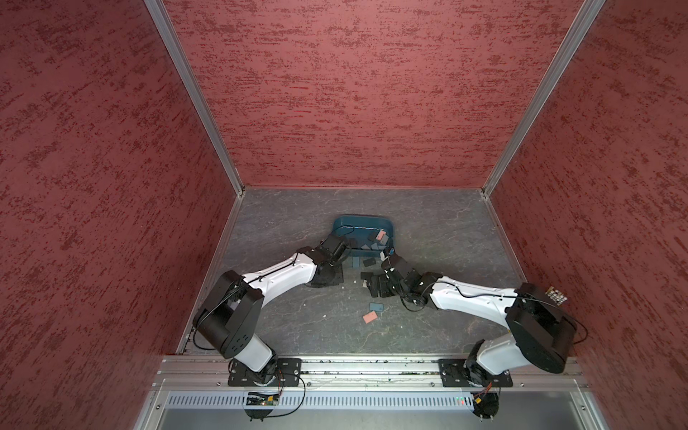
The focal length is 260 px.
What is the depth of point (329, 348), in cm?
80.0
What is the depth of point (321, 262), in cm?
63.9
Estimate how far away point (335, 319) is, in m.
0.854
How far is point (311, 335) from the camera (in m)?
0.823
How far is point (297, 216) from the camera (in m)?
1.127
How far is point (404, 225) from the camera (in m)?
1.108
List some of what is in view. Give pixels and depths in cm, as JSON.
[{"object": "aluminium front rail", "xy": [317, 372], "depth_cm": 76.9}, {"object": "pink eraser", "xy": [372, 316], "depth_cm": 85.4}]
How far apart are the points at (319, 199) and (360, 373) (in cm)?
70.7
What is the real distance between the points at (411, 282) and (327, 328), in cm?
34.2
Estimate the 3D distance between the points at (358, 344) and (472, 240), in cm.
61.4
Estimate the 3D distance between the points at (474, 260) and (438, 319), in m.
0.285
